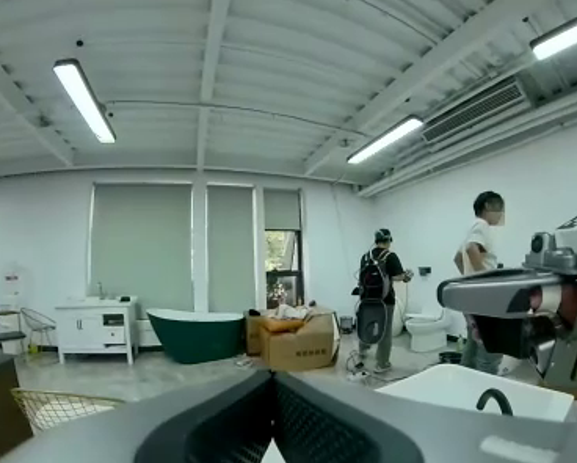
Please give distance of the tub at (x=455, y=388) from point (x=389, y=93).
A. 10.94m
B. 23.21m
C. 5.16m
D. 2.43m
D. 2.43m
Find the depth of point (x=74, y=203).
A. 1.34m
B. 5.04m
C. 2.60m
C. 2.60m
In this picture, how far from the camera is point (x=389, y=93)?
A. 2.11m
B. 1.08m
A. 2.11m
What's the depth of the tub at (x=455, y=388) in this frame?
A. 0.58m
B. 1.51m
C. 0.93m
C. 0.93m
